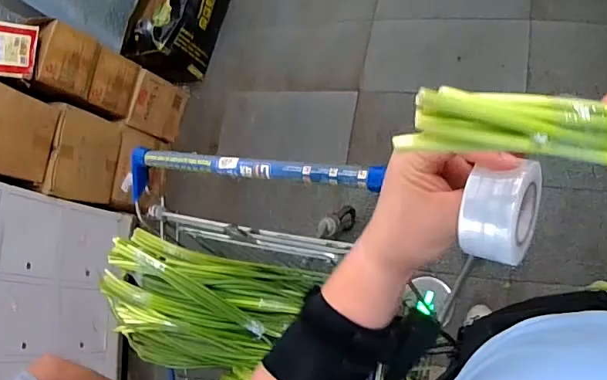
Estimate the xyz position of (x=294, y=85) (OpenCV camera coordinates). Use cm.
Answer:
(-4.4, -40.9, 186.5)

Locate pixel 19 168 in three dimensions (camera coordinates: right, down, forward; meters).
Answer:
(-1.014, -0.053, 1.452)

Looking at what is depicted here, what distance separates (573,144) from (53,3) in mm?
1984

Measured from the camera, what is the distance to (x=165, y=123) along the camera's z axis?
2.016 m

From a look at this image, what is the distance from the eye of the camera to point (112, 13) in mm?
1943

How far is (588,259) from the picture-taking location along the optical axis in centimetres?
127.6

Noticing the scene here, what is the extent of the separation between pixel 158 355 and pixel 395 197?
28.58 inches

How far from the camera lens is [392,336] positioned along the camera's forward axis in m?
0.386

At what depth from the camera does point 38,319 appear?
5.039 feet

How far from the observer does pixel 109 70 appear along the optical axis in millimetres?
1737

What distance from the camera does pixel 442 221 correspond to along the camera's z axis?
312 mm

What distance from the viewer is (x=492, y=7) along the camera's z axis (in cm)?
155.6

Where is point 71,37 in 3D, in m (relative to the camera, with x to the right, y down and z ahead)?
(-0.889, -0.518, 1.548)

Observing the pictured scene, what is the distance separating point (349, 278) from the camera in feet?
1.172
